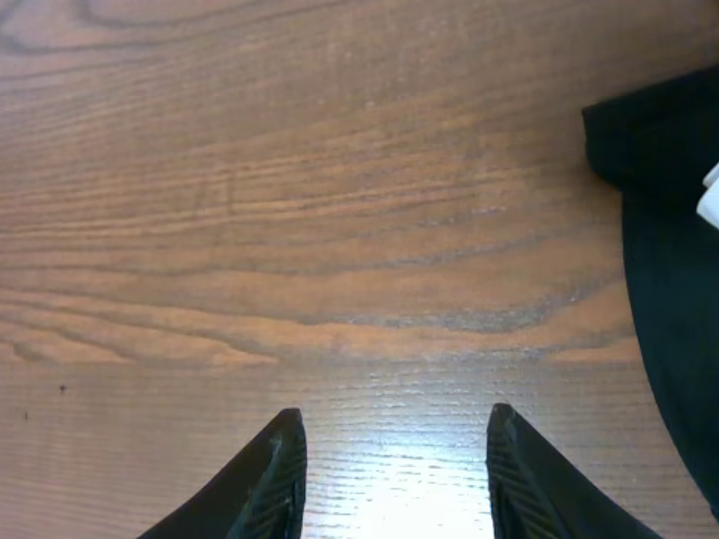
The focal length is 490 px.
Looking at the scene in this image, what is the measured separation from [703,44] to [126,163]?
0.323 metres

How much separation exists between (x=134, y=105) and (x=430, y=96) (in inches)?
7.82

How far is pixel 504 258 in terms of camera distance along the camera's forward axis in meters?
0.223

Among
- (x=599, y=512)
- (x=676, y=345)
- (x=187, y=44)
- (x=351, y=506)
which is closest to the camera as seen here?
(x=599, y=512)

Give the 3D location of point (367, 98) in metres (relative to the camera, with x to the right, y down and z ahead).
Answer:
(0.005, -0.091, 0.257)

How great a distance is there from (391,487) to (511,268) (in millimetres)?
121

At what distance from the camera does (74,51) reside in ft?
1.143

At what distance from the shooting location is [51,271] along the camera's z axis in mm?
340

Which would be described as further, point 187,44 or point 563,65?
point 187,44

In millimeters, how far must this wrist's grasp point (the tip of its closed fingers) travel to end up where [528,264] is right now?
148

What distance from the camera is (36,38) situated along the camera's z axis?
14.34 inches

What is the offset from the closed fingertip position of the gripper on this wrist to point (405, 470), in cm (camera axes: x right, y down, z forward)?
(1.6, 6.3, 14.0)

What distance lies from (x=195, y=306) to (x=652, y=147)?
24.8 centimetres

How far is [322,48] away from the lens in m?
0.270

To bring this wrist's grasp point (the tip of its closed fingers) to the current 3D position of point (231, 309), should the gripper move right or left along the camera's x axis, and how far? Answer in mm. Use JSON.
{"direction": "left", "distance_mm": 78}

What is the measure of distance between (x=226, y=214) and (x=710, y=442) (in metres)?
0.259

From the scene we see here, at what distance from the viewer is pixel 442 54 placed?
9.53 inches

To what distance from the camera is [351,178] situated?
0.257 m

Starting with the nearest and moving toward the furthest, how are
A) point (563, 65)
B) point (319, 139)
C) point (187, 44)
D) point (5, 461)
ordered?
1. point (563, 65)
2. point (319, 139)
3. point (187, 44)
4. point (5, 461)

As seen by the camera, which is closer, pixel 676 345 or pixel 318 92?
pixel 676 345

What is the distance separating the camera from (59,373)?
331 mm

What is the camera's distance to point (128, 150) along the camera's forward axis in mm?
322

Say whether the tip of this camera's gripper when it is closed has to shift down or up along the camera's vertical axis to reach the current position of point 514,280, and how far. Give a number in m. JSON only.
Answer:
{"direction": "up", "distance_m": 0.029}

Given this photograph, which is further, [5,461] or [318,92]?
[5,461]

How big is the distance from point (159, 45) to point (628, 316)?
0.316 m

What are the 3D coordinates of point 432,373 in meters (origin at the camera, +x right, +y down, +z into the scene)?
(0.035, 0.050, 0.233)

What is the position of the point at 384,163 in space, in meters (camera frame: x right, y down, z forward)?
(0.013, -0.054, 0.251)
